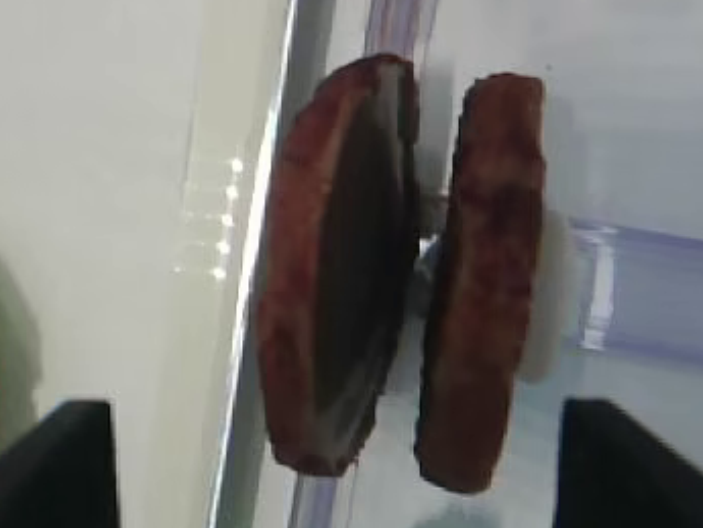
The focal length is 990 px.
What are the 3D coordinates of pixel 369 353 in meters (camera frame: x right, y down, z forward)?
(0.004, 0.020, 0.224)

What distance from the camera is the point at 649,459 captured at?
0.10 metres

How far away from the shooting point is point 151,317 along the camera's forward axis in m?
0.28

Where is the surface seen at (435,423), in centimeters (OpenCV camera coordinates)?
(1.6, 3.0, 19.0)

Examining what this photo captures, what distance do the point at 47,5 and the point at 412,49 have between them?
3.95 inches

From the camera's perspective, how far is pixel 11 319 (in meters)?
0.28

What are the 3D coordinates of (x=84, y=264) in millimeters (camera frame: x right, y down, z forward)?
(-74, 0, 276)

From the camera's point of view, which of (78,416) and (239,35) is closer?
(78,416)

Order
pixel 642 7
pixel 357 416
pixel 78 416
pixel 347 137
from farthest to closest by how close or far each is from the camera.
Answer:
pixel 642 7 > pixel 357 416 > pixel 347 137 > pixel 78 416

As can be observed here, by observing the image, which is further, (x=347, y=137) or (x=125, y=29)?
(x=125, y=29)

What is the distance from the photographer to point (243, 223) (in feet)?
0.90

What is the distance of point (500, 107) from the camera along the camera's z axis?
19.7 cm

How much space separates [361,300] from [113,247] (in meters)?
0.10

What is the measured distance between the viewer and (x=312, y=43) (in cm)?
27.1

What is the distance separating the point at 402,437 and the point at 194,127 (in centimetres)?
10.4

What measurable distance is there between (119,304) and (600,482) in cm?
19.4

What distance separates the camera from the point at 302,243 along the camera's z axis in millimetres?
180

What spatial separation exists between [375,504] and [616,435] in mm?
182

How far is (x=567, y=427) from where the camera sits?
0.12 meters

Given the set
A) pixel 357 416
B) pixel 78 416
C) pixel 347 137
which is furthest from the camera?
pixel 357 416

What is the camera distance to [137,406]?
0.28 metres

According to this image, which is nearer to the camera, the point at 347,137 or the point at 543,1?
the point at 347,137

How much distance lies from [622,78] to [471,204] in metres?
0.11
